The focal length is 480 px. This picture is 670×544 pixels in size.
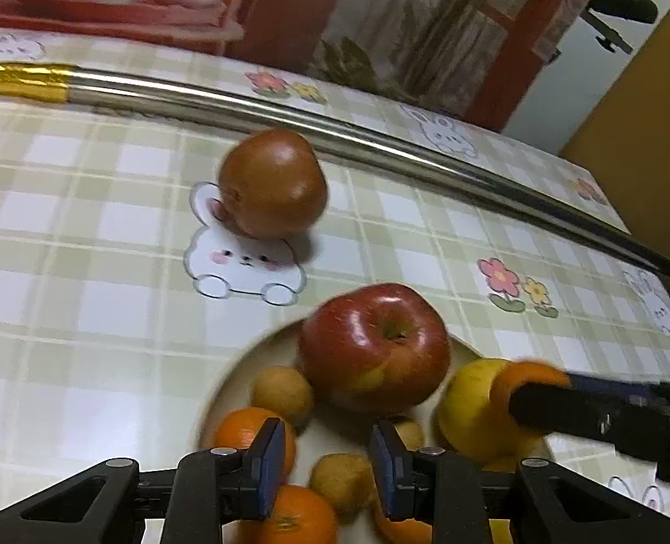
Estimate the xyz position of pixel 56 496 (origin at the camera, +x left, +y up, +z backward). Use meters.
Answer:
(0.056, -0.044, -0.076)

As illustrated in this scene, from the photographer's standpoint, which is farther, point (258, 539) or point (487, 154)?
point (487, 154)

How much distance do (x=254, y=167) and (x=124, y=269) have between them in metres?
0.091

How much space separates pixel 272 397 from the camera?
197 mm

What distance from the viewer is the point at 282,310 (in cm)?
26.5

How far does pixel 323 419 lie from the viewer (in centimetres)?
22.4

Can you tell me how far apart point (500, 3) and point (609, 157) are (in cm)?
29.4

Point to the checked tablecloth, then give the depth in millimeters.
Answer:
(16, 268), 212 millimeters

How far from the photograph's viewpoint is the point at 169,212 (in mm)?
279

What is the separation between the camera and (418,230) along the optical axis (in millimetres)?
367

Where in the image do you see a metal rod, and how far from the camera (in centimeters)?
[335, 132], 37.0 centimeters

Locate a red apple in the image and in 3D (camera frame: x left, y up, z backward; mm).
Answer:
(374, 346), at (-16, -31, -196)

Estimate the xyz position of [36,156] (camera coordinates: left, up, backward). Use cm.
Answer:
(19.6, 8.2, -26.5)

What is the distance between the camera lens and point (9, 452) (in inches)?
6.15

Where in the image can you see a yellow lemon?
[472,408]

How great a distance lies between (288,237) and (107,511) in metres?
0.244

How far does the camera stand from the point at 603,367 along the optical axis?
354 millimetres

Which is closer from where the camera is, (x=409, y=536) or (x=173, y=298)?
(x=409, y=536)

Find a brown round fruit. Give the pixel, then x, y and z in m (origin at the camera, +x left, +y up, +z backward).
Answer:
(272, 183), at (0.034, 0.049, -0.259)

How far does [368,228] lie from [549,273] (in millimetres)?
188

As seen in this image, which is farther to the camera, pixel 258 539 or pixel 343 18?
pixel 343 18

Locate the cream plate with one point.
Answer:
[233,380]

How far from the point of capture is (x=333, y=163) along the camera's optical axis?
1.255ft
